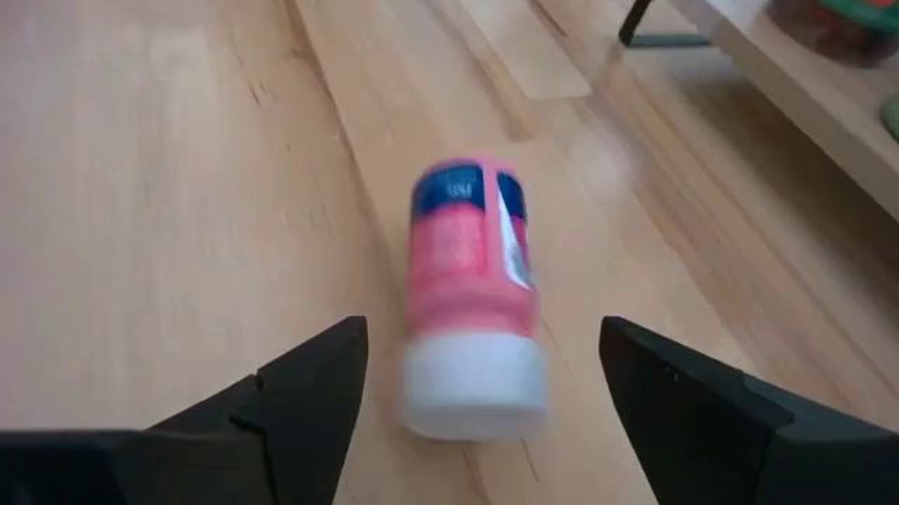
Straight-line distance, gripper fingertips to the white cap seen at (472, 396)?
1.6 centimeters.
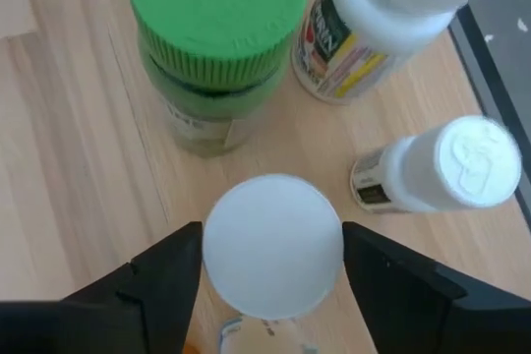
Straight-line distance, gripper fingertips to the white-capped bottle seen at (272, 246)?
1.0 centimeters.
